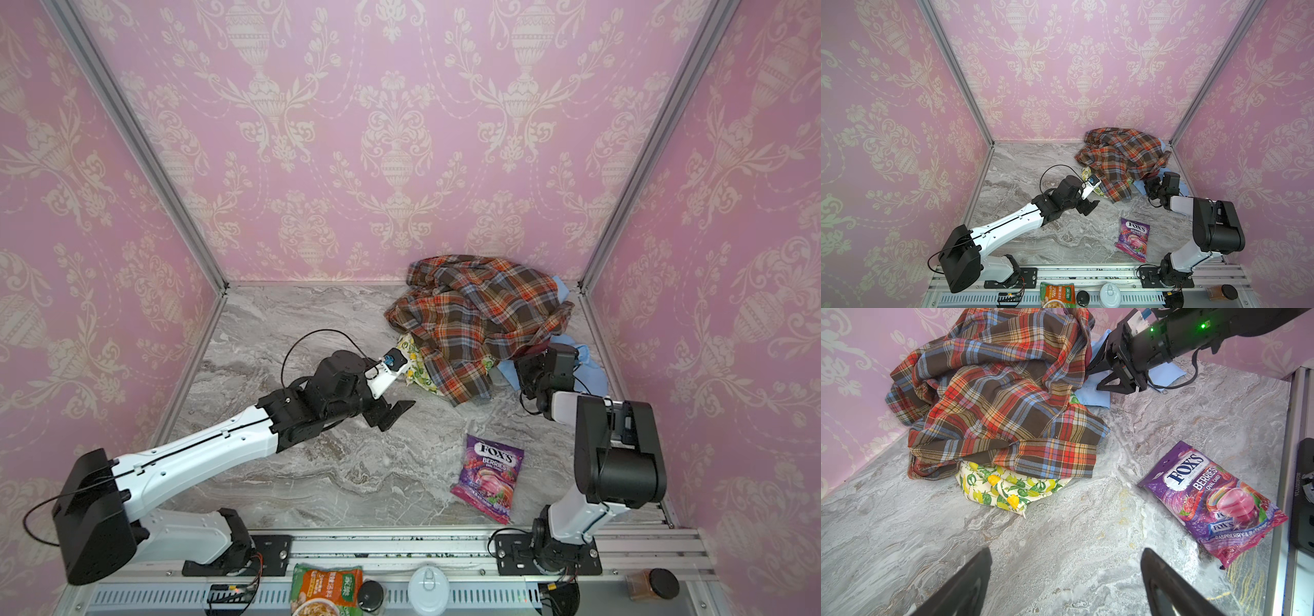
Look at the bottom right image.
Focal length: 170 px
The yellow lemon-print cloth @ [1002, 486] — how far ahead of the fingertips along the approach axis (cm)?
16.6 centimeters.

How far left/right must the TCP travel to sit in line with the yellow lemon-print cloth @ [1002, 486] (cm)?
Left: 9.7 centimeters.

